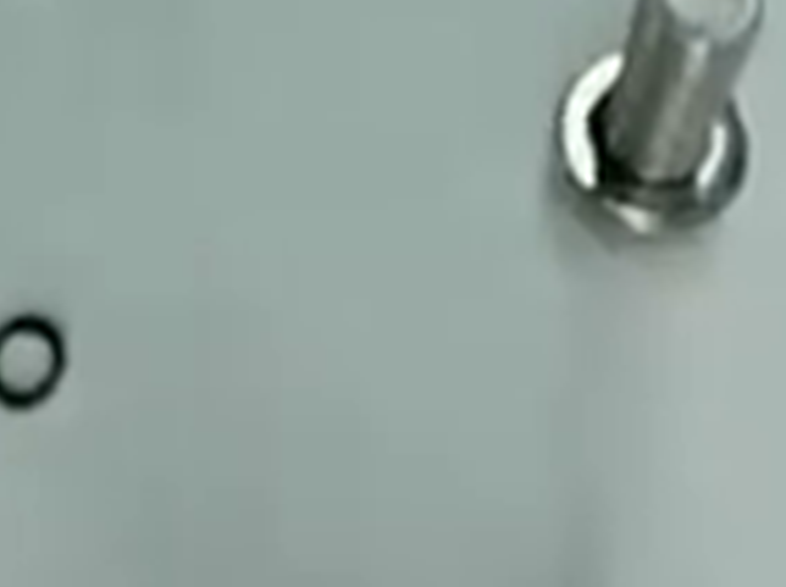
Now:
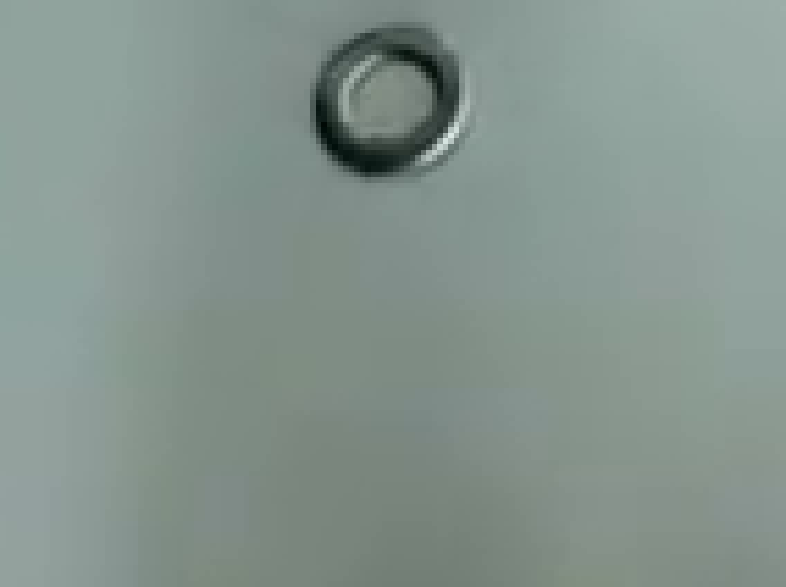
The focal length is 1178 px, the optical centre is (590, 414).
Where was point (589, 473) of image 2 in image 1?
out of view
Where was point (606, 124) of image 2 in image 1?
[153, 384]
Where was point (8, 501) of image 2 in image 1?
out of view
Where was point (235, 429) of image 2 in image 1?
out of view
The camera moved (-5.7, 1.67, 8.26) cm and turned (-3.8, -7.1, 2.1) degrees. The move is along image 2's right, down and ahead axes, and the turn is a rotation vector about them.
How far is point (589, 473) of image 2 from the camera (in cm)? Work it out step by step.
Same point in image 1: out of view, so can't triangulate
Depth ~ 12.8 cm
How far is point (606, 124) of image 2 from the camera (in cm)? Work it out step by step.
Same point in image 1: (153, 384)
Lens distortion: too large to triangulate
Depth ~ 13.4 cm
